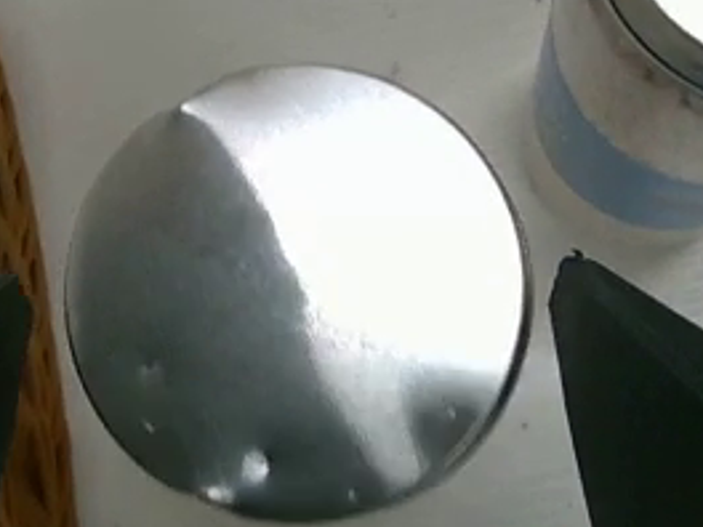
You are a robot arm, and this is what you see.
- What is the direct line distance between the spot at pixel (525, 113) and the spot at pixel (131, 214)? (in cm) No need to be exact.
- 17 centimetres
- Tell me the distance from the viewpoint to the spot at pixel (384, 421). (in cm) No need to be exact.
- 13 centimetres
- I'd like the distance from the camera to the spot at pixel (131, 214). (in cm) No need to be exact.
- 13 centimetres
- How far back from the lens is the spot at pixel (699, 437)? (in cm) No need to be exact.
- 9 centimetres
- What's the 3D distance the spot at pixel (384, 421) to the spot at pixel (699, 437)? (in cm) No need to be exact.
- 4 centimetres
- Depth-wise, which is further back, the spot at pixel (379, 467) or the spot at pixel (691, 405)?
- the spot at pixel (379, 467)
